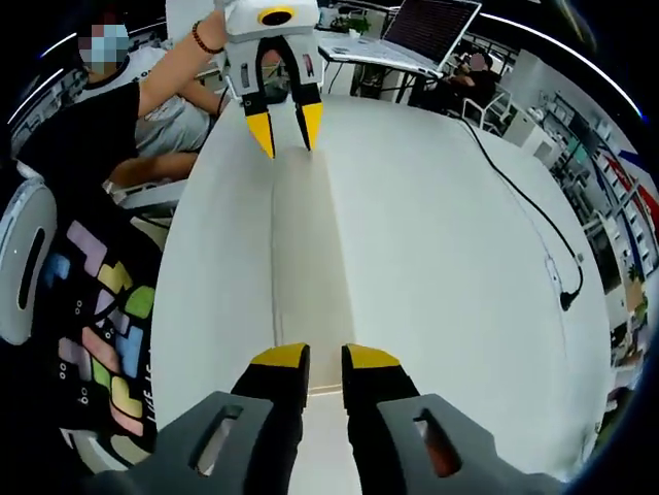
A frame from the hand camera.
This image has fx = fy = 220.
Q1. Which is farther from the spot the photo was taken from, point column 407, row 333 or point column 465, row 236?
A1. It would be point column 465, row 236.

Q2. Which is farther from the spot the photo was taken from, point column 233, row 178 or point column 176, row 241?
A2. It would be point column 233, row 178.

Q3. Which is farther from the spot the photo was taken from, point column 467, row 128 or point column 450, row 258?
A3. It would be point column 467, row 128.

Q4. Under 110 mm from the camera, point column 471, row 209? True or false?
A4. False

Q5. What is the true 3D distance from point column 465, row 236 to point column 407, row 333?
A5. My estimate is 154 mm.

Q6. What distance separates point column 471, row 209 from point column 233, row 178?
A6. I get 328 mm.

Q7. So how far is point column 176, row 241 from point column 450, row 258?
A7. Roughly 301 mm in a straight line.

